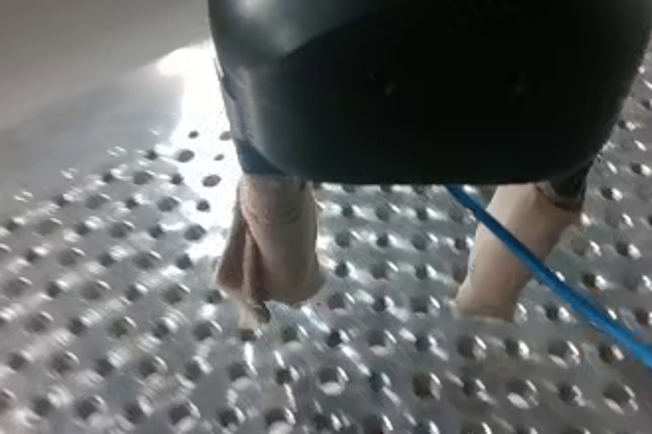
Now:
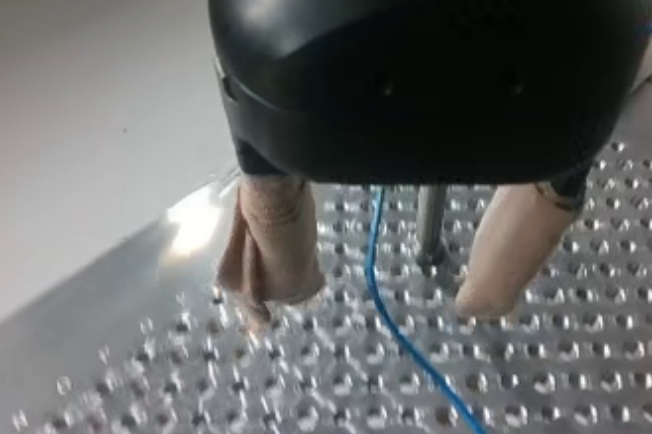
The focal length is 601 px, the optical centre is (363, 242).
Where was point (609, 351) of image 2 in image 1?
[620, 198]
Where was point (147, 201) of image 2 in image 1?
[140, 55]
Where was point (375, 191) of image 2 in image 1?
hidden
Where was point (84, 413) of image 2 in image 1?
[40, 223]
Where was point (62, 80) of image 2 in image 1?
out of view
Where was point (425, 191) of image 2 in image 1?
hidden
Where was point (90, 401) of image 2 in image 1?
[48, 214]
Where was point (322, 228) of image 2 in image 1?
hidden
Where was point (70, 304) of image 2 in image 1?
[46, 134]
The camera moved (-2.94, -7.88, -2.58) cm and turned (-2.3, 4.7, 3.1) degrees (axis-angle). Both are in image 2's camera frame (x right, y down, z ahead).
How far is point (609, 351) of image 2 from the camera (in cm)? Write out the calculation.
In image 1: (620, 198)
Lens distortion: small
Corrected for the turn = (620, 198) rotated by (2.3, -4.7, -3.1) degrees = (561, 163)
Disparity in y = 163 - 351 = -188 px
Pixels from centre = 163 - 242 = -79 px
Depth = (focal length * move down - pixels from centre * move ahead) / disparity = (601 * (-7.88) - (-79) * (-2.58)) / (-188) = (-4735.88 - 203.82) / (-188) = -4939.7 / (-188) = 26.3 cm
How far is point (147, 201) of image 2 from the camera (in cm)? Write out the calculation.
In image 1: (140, 55)
Lens distortion: small
Corrected for the turn = (140, 55) rotated by (2.3, -4.7, -3.1) degrees = (67, 35)
Disparity in y = 35 - 201 = -166 px
Pixels from centre = 35 - 242 = -207 px
Depth = (focal length * move down - pixels from centre * move ahead) / disparity = (601 * (-7.88) - (-207) * (-2.58)) / (-166) = (-4735.88 - 534.06) / (-166) = -5269.94 / (-166) = 31.7 cm
